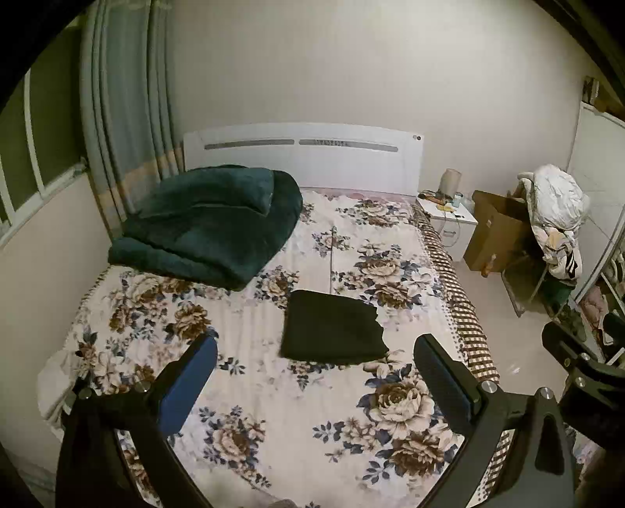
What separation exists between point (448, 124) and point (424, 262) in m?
1.13

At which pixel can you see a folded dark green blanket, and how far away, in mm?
(211, 222), 924 mm

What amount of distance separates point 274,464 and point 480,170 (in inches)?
85.74

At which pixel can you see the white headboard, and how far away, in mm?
(305, 154), 1532 mm

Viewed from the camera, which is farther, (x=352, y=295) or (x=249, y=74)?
(x=249, y=74)

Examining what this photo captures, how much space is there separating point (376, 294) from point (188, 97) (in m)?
1.81

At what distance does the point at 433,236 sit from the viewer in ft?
3.93

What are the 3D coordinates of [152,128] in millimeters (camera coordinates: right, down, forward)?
(-1100, -915, 1151)

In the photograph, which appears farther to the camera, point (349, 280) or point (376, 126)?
point (376, 126)

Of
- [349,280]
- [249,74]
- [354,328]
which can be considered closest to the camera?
[354,328]

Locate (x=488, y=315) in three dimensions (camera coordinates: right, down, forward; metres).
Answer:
(1.243, 0.370, 1.370)

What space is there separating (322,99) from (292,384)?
1588mm

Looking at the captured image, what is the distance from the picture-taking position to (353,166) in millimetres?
1553

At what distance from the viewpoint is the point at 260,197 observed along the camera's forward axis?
110.4 centimetres

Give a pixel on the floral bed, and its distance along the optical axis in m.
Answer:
(274, 410), 0.546 m

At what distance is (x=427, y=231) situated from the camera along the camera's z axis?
1225 millimetres

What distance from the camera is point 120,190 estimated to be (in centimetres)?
102.2

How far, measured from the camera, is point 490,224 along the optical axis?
143.7 cm

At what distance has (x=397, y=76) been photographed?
1157 mm

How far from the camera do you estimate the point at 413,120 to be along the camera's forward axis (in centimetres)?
134.9
